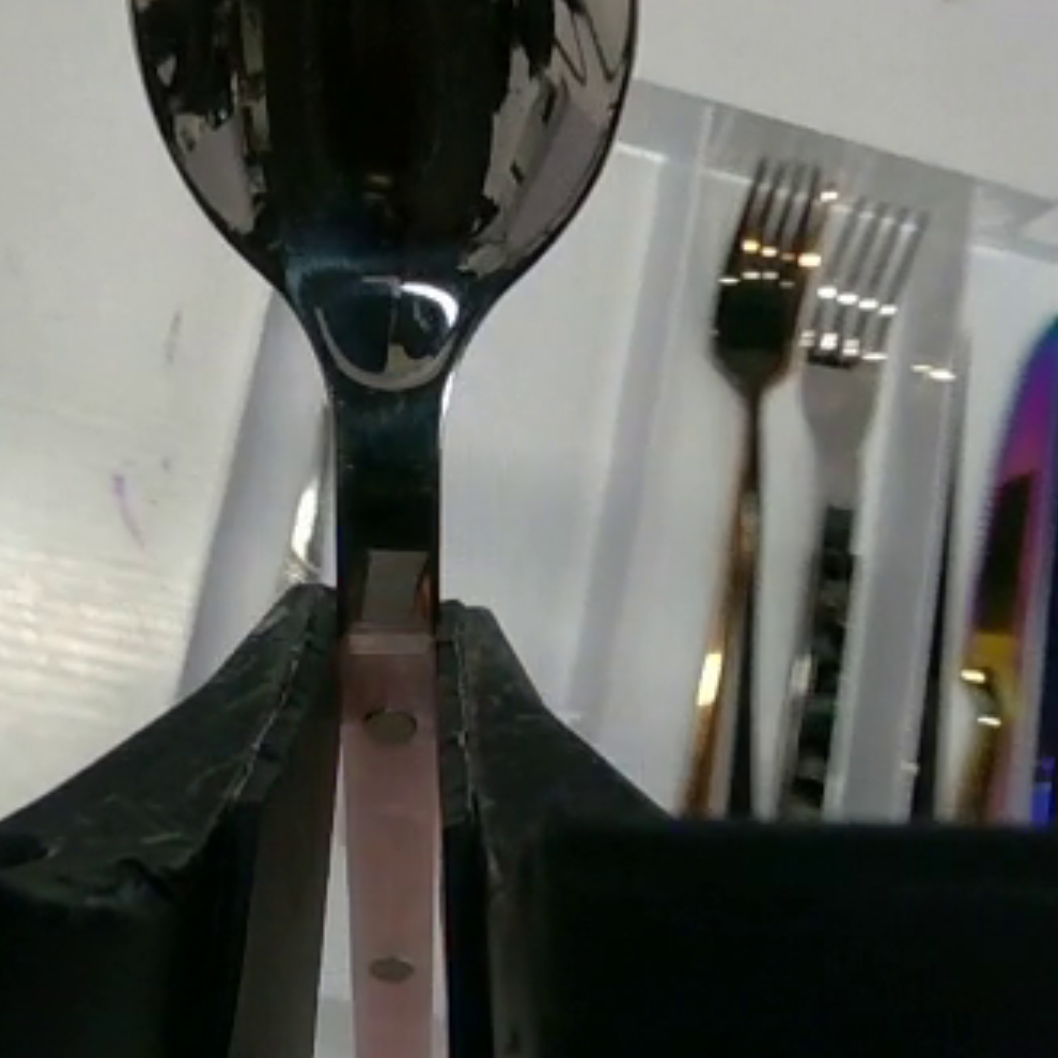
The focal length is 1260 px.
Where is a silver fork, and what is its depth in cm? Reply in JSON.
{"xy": [848, 322], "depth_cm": 35.8}
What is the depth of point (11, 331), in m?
0.323
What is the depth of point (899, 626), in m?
0.348
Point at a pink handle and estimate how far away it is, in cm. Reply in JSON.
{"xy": [386, 668], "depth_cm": 13.4}
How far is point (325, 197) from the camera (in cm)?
12.4
